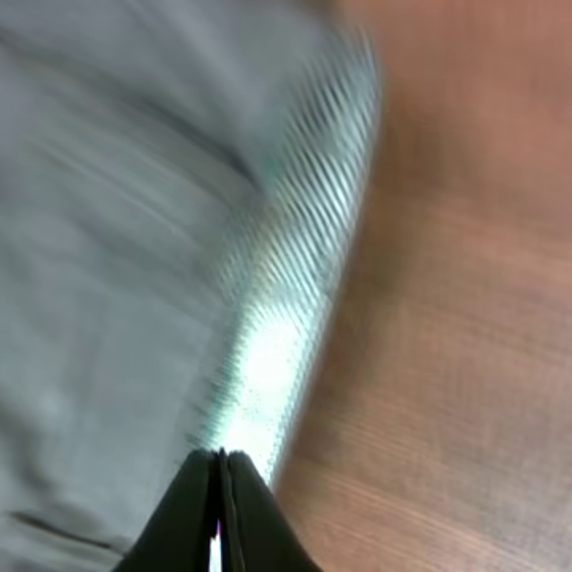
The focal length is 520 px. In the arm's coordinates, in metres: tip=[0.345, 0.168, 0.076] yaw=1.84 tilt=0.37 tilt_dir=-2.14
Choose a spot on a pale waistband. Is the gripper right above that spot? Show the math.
Pale waistband: at (286, 320)
Spot straight below the gripper: (280, 349)
Offset right in the picture ≈ 0.002 m
Offset up in the picture ≈ 0.011 m
Picture right, in the arm's axes = (cos(yaw), sin(yaw)) = (cos(1.84), sin(1.84)) = (-0.266, 0.964)
Picture up, in the arm's axes = (-sin(yaw), cos(yaw)) = (-0.964, -0.266)
Move = offset right · picture right + offset up · picture up = 0.002 · (-0.266, 0.964) + 0.011 · (-0.964, -0.266) = (-0.011, -0.001) m
Goal = tip + move = (0.345, 0.168) + (-0.011, -0.001) = (0.334, 0.167) m
Length of the move = √((-0.011)² + (-0.001)²) = 0.011 m
Lined up (within 0.02 m)? 0.011 < 0.02, so yes
